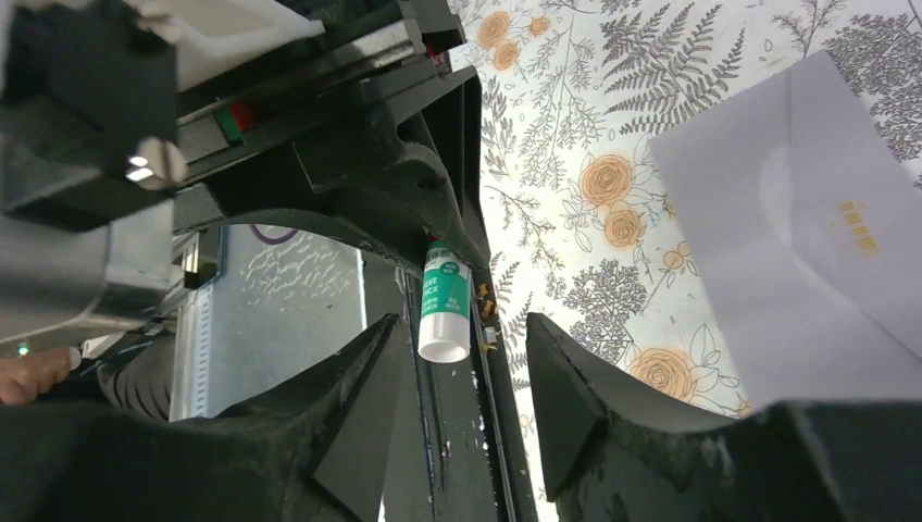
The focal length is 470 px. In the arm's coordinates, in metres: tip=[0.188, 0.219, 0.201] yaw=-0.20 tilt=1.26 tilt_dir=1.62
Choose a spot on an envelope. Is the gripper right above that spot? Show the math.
Envelope: at (792, 190)
Where the gripper would land: (658, 367)
Offset right in the image: about 0.089 m
Offset up in the image: about 0.097 m
Image right, in the arm's axes = (cos(yaw), sin(yaw)) = (cos(-0.20), sin(-0.20)) = (0.980, -0.199)
Image up, in the arm's axes = (-sin(yaw), cos(yaw)) = (0.199, 0.980)
Move = offset right * image right + offset up * image up = 0.089 * (0.980, -0.199) + 0.097 * (0.199, 0.980) = (0.107, 0.077) m
Target = tip + move = (0.188, 0.219) + (0.107, 0.077) = (0.295, 0.296) m
Distance to move = sqrt(0.107^2 + 0.077^2) = 0.132 m
Lined up (within 0.02 m)? 0.132 >= 0.02, so no
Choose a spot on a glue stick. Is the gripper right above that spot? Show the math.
Glue stick: at (446, 276)
Where the gripper would land: (658, 367)
Offset right in the image: about -0.026 m
Offset up in the image: about 0.025 m
Image right, in the arm's axes = (cos(yaw), sin(yaw)) = (cos(-0.20), sin(-0.20)) = (0.980, -0.199)
Image up, in the arm's axes = (-sin(yaw), cos(yaw)) = (0.199, 0.980)
Move = offset right * image right + offset up * image up = -0.026 * (0.980, -0.199) + 0.025 * (0.199, 0.980) = (-0.021, 0.030) m
Target = tip + move = (0.188, 0.219) + (-0.021, 0.030) = (0.167, 0.249) m
Distance to move = sqrt((-0.021)^2 + 0.030^2) = 0.037 m
Lined up (within 0.02 m)? 0.037 >= 0.02, so no
